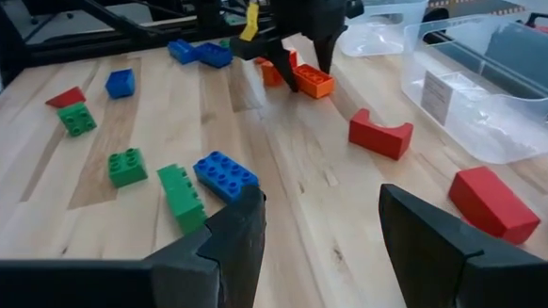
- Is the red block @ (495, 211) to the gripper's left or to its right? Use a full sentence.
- The lateral correction needed for the red block @ (495, 211) is to the right.
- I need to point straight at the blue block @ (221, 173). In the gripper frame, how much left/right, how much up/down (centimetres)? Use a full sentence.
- Aligning the claw with the blue block @ (221, 173) in the gripper's frame takes 7.7 cm left and 6.9 cm down.
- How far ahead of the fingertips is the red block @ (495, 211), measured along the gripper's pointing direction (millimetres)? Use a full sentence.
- The forward offset of the red block @ (495, 211) from the gripper's fingertips along the gripper's pointing direction is 103 mm.
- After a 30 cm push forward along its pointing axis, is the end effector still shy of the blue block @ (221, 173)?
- no
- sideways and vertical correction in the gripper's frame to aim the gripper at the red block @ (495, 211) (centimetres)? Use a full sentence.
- To center the red block @ (495, 211) on the tool axis, the gripper moves 14.5 cm right and 7.0 cm down.
